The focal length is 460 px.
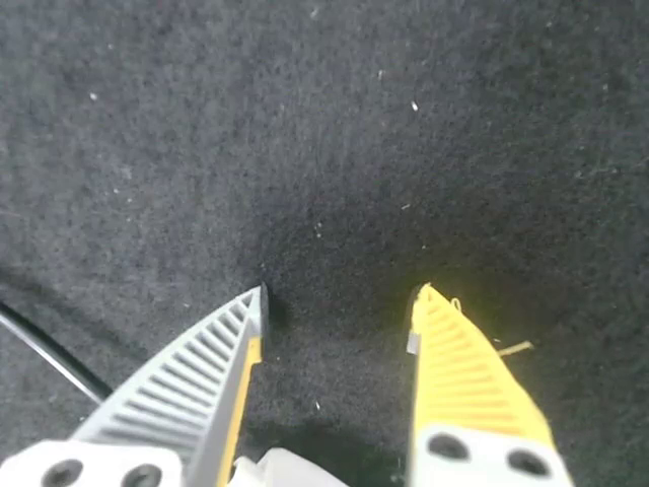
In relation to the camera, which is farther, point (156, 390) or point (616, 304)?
point (616, 304)

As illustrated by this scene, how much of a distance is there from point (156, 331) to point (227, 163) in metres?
0.05

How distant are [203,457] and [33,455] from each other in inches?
0.88

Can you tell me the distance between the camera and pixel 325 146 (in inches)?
4.19

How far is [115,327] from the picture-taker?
0.12 metres

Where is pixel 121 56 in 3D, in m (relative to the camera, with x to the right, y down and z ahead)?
(-0.040, -0.038, 0.098)

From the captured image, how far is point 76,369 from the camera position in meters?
0.12

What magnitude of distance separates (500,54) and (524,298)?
0.06 metres

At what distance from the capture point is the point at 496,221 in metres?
0.12

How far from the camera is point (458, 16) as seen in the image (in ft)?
0.33

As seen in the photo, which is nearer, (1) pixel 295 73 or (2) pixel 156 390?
(2) pixel 156 390

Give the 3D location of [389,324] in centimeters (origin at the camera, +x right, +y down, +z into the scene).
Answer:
(2.0, 2.3, 12.2)

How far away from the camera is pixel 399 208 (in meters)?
0.11

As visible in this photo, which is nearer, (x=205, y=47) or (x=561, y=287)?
(x=205, y=47)

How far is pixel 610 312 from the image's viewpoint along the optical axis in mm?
126

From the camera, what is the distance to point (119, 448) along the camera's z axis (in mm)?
62

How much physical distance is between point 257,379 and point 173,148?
6.5cm
